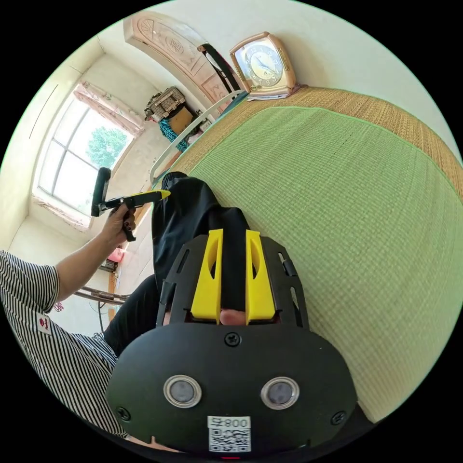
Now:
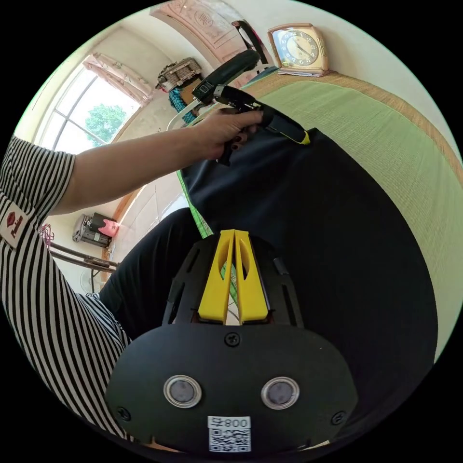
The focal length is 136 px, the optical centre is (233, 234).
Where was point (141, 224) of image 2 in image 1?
[144, 252]
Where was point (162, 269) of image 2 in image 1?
[144, 319]
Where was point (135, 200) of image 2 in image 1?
[138, 228]
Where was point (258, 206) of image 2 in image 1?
hidden
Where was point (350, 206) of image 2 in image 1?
hidden
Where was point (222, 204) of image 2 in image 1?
hidden
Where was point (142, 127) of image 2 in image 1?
[139, 157]
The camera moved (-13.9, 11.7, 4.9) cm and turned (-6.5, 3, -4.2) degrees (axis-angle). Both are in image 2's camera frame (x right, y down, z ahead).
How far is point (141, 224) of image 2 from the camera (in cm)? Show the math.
In image 1: (144, 252)
Lens distortion: too large to triangulate
Depth by eye ≈ 164.5 cm
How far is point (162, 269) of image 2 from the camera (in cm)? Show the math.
In image 1: (144, 319)
Lens distortion: too large to triangulate
Depth by eye ≈ 25.3 cm
